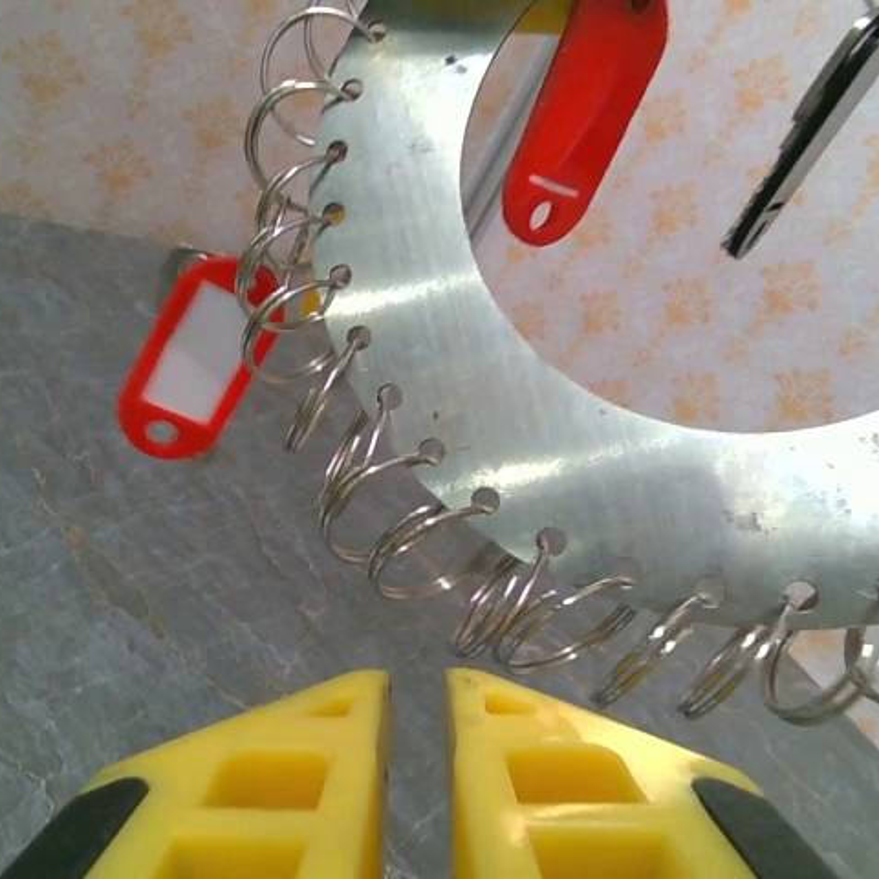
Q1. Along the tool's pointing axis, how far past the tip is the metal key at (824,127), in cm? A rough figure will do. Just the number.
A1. 6

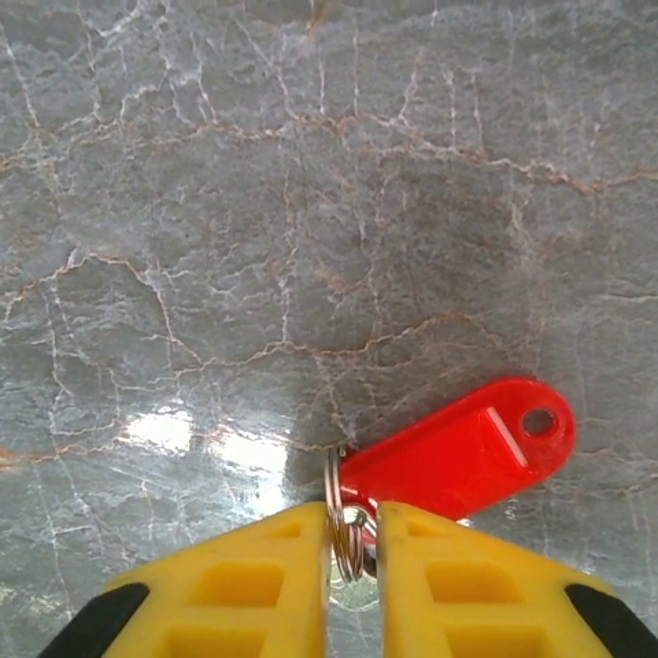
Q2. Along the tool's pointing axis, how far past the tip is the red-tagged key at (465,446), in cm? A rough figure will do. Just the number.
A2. 1

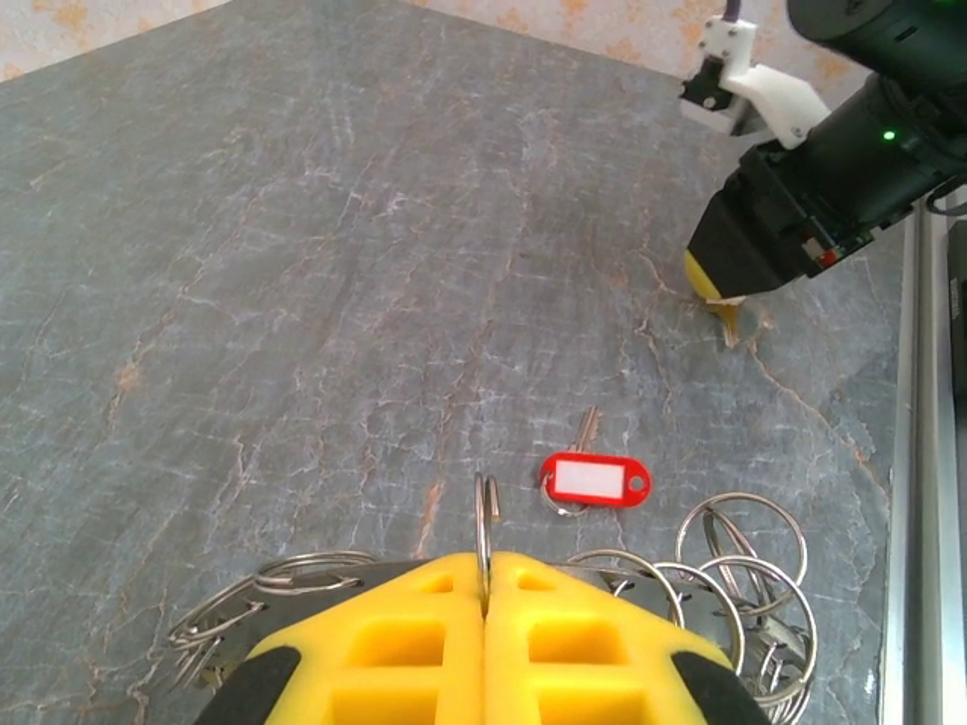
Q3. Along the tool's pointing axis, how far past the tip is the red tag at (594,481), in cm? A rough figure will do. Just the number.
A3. 15

